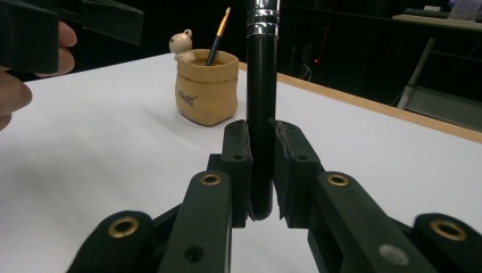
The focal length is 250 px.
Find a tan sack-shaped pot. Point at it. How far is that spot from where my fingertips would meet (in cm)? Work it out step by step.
Where the fingertips would meet: pixel (259, 150), depth: about 11.2 cm
Tan sack-shaped pot: pixel (206, 83), depth: about 28.4 cm
Forward = object depth - fingertip depth = 28.4 - 11.2 = 17.2 cm
Right of the fingertips: about -4.8 cm
Down from the fingertips: about -6.7 cm
Distance = sqrt(forward^2 + right^2 + down^2) = sqrt(17.2^2 + (-4.8)^2 + (-6.7)^2) = 19.1 cm
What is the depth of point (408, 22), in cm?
90.1
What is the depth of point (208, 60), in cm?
31.8
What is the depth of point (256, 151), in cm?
9.1
